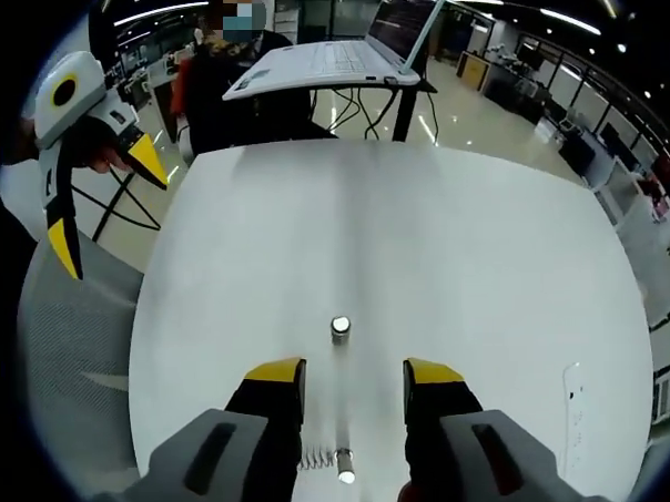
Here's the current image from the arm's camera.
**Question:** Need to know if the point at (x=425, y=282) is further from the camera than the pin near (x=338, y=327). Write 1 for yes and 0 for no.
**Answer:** 1

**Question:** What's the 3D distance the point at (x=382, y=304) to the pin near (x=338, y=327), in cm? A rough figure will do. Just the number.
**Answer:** 8

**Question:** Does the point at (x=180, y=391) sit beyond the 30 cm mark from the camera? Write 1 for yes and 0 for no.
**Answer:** 0

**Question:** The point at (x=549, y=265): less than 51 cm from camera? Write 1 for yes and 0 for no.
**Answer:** 1

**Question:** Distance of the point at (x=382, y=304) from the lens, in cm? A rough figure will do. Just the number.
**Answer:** 23

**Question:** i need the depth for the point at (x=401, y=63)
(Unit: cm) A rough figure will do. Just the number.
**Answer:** 23

